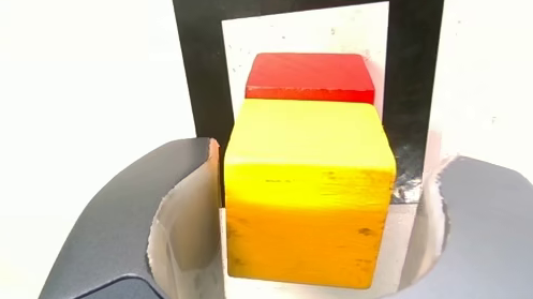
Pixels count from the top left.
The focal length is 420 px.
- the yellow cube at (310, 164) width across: 37 mm
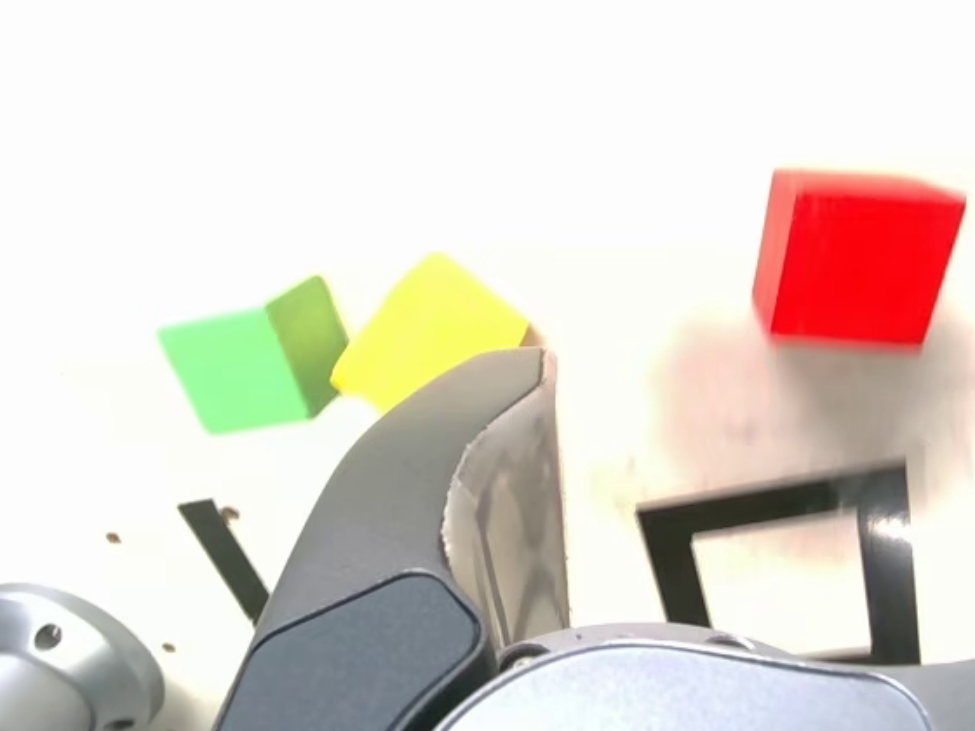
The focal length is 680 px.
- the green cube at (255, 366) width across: 36 mm
